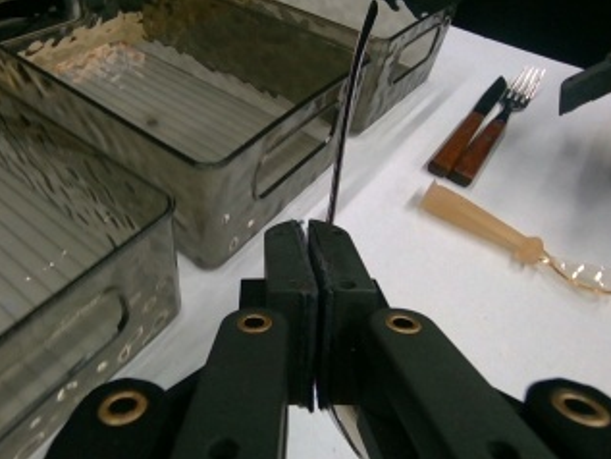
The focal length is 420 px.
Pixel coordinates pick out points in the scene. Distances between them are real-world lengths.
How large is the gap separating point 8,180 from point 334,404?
0.259m

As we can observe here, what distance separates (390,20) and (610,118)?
0.226 m

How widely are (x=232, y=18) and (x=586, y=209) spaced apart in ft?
0.978

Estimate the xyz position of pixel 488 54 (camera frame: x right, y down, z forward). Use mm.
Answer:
(200, -192, 478)

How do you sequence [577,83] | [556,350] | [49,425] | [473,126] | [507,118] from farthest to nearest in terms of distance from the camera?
[507,118], [473,126], [577,83], [556,350], [49,425]

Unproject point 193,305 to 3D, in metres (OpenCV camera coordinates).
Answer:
(-0.059, 0.040, 0.217)

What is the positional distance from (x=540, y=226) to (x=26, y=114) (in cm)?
32.2

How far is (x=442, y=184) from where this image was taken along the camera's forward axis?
316mm

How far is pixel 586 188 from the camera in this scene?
1.116 ft

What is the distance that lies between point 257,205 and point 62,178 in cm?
10.4

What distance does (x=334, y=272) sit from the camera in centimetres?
8.6

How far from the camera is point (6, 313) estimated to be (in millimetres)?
192

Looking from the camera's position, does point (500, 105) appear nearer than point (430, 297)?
No

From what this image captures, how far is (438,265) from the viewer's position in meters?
0.264

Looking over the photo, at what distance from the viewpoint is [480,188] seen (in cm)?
32.1

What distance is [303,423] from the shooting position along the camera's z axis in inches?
7.40

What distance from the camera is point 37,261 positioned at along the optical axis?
214 millimetres

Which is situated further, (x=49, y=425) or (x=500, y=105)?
(x=500, y=105)

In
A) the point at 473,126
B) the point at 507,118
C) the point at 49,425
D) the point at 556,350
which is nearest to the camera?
the point at 49,425

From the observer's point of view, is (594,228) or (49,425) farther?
(594,228)

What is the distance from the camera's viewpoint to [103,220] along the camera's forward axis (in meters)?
0.210

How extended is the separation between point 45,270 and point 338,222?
0.174m

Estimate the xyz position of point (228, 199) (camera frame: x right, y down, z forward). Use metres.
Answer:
(-0.038, -0.014, 0.200)
